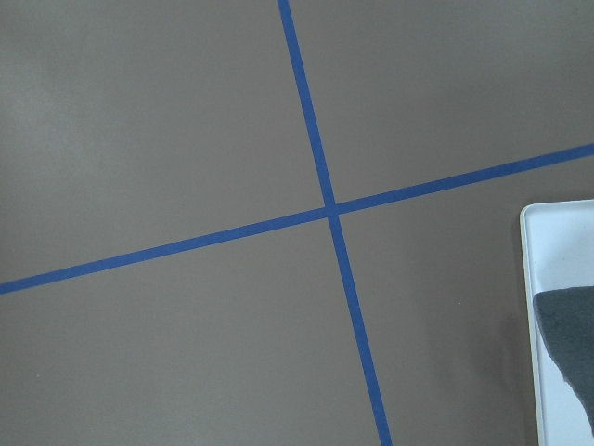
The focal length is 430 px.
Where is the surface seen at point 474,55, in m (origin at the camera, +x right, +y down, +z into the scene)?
(0.159, -0.153, 0.387)

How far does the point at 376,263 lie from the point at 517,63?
0.218 m

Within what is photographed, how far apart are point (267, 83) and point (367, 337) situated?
0.250 m

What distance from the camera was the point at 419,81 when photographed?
391mm

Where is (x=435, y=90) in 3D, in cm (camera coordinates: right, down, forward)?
(12.5, -12.2, 38.9)

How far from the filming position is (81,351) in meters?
0.409

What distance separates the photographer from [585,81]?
379 mm

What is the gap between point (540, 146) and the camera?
0.381 metres

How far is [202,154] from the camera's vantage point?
405mm

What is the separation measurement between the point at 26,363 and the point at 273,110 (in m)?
0.338

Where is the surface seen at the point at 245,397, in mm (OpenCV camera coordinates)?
(-48, 157, 395)

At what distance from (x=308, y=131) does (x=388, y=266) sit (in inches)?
5.62

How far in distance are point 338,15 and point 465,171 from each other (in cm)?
18.4

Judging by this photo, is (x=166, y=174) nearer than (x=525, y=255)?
No

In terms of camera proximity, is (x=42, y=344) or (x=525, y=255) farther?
(x=42, y=344)

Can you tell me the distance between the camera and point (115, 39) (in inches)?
16.35

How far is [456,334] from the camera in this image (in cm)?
38.2

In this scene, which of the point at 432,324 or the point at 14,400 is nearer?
the point at 432,324

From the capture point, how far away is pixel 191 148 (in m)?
0.406

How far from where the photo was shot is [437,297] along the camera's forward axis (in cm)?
38.4

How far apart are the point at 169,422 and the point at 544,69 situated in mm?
467
